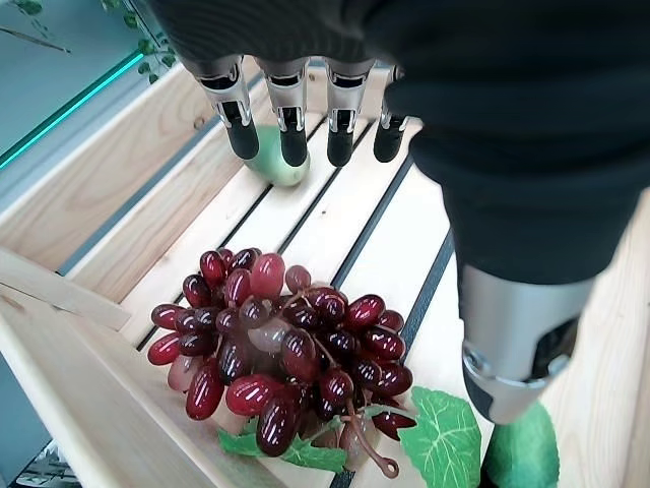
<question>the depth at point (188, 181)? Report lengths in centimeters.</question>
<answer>About 35.8 centimeters from the camera.</answer>
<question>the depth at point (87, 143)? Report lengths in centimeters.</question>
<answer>About 26.8 centimeters from the camera.</answer>
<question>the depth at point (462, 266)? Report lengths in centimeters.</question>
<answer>About 6.9 centimeters from the camera.</answer>
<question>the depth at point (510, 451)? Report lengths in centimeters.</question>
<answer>About 19.0 centimeters from the camera.</answer>
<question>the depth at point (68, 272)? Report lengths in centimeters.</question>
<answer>About 28.3 centimeters from the camera.</answer>
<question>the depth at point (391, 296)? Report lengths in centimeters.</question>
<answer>About 27.1 centimeters from the camera.</answer>
